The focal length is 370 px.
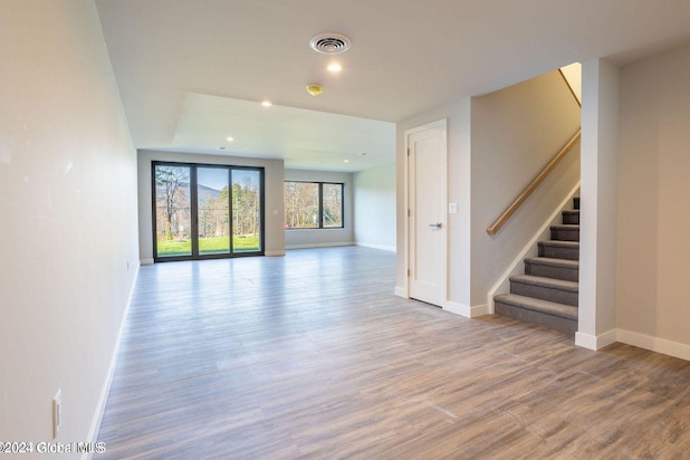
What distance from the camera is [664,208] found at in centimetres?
282

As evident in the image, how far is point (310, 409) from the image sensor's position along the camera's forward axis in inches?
83.2

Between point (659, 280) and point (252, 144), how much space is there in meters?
6.48

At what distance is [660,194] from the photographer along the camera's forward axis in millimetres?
2845

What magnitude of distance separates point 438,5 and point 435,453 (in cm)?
236

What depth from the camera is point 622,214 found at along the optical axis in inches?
121

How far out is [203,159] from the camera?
850 cm

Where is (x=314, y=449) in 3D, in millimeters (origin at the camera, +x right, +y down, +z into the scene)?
(-145, 1043, 1760)

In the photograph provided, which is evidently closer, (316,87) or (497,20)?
(497,20)

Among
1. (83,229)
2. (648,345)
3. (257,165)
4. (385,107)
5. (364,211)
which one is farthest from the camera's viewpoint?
(364,211)

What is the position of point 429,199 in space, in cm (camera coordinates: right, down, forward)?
(100, -36, 439)

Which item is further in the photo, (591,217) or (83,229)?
(591,217)

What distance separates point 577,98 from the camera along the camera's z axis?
4.74 m

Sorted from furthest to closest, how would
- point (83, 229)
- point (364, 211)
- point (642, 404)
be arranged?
1. point (364, 211)
2. point (642, 404)
3. point (83, 229)

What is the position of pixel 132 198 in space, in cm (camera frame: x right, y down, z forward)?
(-322, -48, 566)

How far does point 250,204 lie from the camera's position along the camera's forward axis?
9242mm

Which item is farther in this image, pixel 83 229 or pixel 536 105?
pixel 536 105

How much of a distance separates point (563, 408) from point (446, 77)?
263 centimetres

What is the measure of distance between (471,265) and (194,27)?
3.19 metres

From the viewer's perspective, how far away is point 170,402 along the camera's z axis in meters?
2.21

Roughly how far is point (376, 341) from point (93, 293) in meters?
2.11

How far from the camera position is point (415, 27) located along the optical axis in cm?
235

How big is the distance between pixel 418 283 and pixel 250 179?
6017 mm
